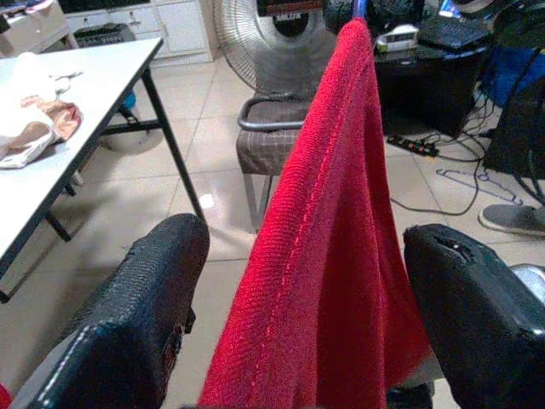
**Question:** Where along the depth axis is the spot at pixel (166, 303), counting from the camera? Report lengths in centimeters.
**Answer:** 6.9

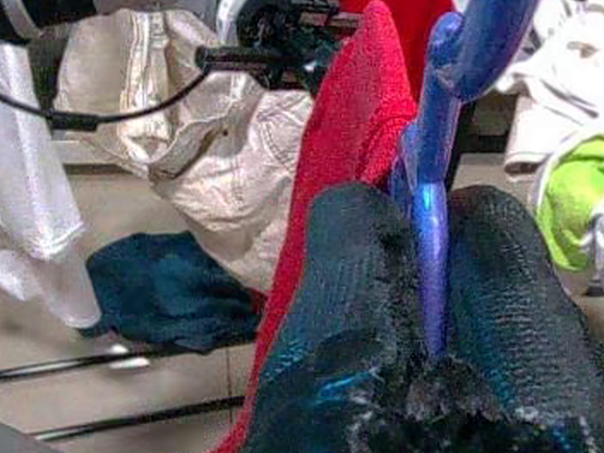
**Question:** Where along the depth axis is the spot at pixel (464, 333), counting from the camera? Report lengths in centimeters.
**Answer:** 6.7

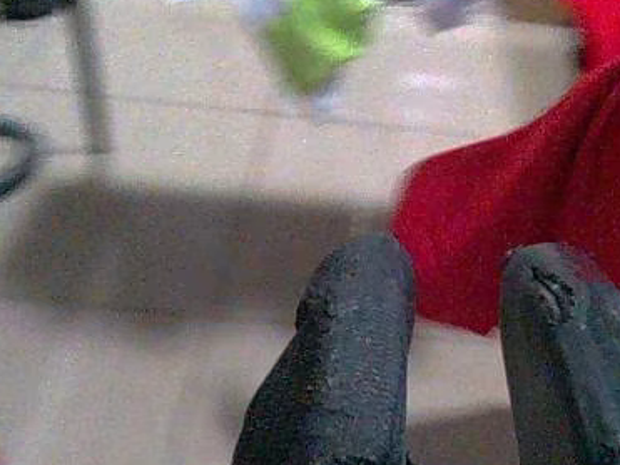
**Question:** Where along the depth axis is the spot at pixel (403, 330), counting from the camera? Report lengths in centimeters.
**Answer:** 7.4

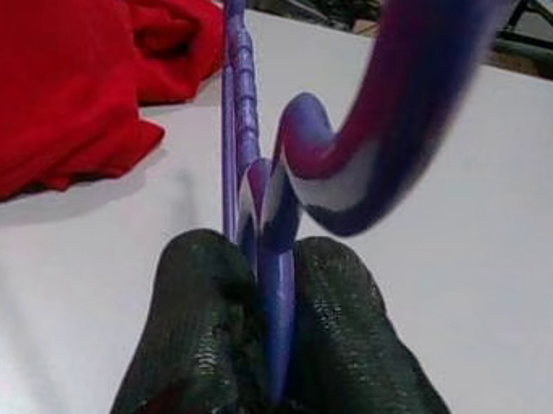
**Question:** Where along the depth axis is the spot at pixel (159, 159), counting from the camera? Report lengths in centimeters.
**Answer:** 37.2

